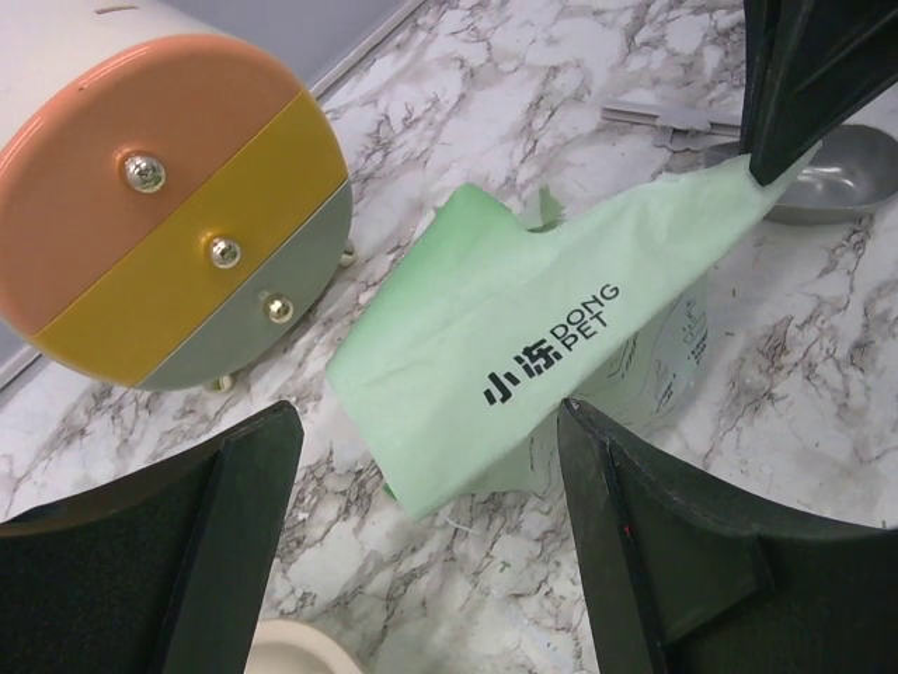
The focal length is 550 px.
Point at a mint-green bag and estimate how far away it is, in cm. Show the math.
Position in the image: (497, 315)
Edge pixels: (452, 195), (621, 345)
Span in the image = √((621 - 452)² + (345 - 195)²) = 226 px
Real span ≈ 9.9 cm
Depth = focal length × real span / span in the image = 550 × 9.9 / 226 = 24.1 cm
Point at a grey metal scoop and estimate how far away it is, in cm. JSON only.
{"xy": [849, 179], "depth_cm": 43.5}
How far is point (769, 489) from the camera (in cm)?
36.3
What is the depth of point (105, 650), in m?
0.068
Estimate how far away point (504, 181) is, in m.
0.507
